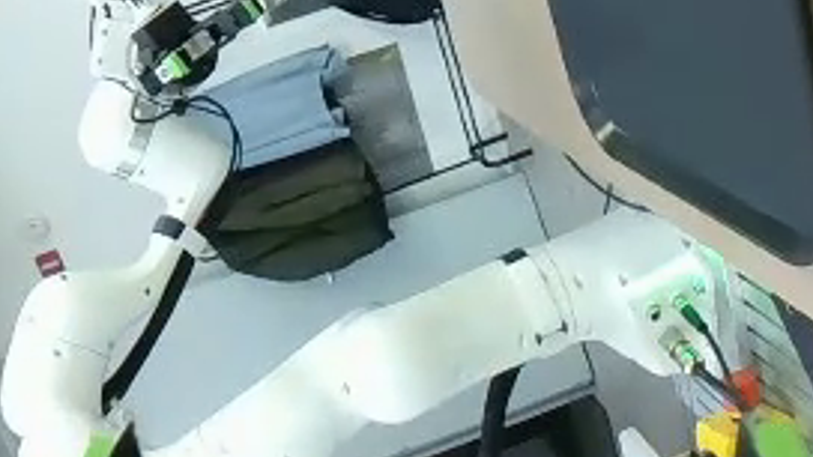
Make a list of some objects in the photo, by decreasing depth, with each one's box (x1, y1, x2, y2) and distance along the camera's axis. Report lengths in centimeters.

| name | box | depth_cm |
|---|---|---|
| metal plate | [329, 45, 433, 191] | 453.7 |
| blue folded cloth | [206, 45, 350, 170] | 428.1 |
| black cloth | [200, 140, 392, 281] | 423.5 |

